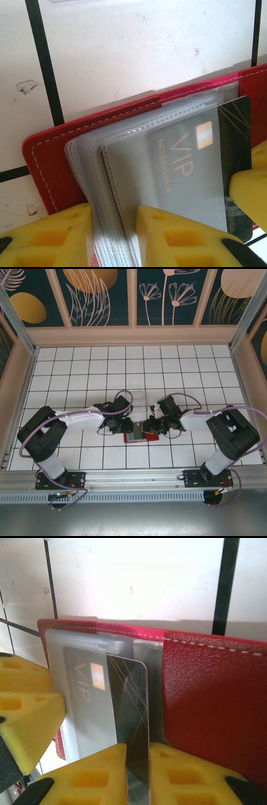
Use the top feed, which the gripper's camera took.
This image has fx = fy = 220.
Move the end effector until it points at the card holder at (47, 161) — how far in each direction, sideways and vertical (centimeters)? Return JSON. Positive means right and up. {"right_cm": -2.6, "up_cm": 2.8}
